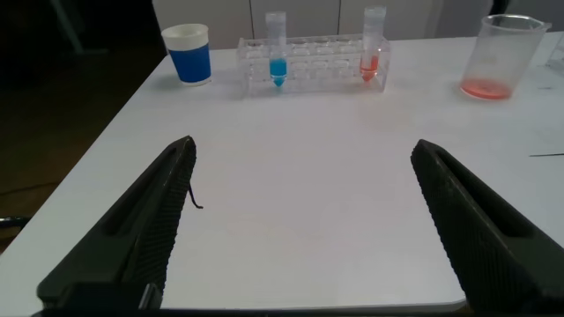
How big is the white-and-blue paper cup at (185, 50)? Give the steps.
Real span ≈ 10.6 cm
Edge pixels: (184, 25), (188, 84)
Span in the image = √((188 − 184)² + (84 − 25)²) = 59 px
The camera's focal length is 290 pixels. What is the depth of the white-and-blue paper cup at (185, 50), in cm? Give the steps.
Distance from the camera = focal length × real span ÷ span in the image = 290 × 10.6 ÷ 59 = 52.1 cm
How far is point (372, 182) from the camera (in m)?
0.313
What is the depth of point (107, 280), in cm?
6.2
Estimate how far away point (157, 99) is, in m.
0.486
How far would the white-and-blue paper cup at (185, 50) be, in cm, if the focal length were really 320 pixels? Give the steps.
Distance from the camera = focal length × real span ÷ span in the image = 320 × 10.6 ÷ 59 = 57.5 cm
